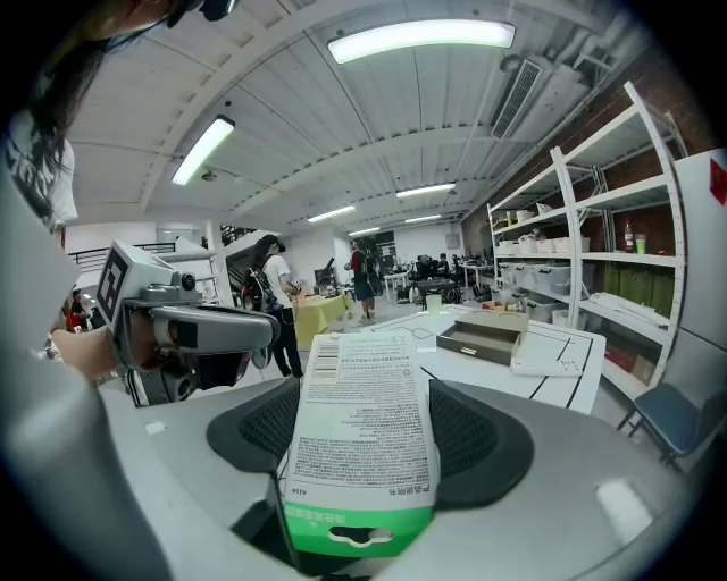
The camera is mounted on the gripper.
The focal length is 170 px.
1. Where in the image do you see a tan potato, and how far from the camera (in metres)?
no tan potato in this image
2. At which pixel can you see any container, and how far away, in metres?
(483, 337), 0.5 m
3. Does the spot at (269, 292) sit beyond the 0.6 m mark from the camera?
yes
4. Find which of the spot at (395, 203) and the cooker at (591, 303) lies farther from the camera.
no cooker visible
